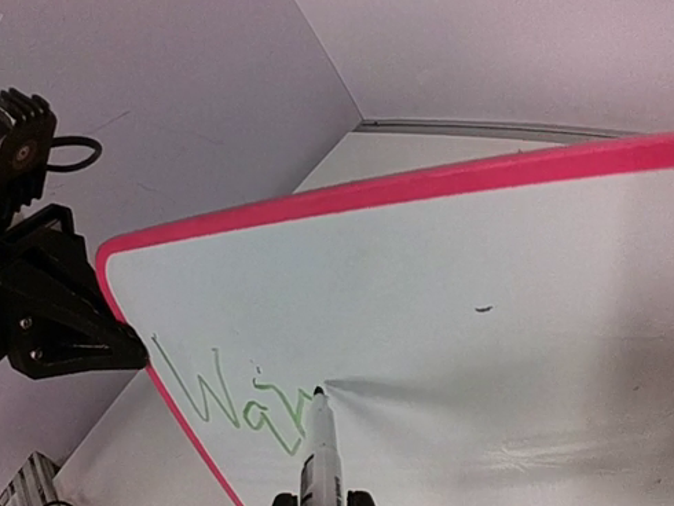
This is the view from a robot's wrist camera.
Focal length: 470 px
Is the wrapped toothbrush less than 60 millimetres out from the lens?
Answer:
I don't see the wrapped toothbrush anywhere in the frame.
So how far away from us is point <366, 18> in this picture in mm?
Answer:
636 millimetres
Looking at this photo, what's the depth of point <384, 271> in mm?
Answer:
124 millimetres
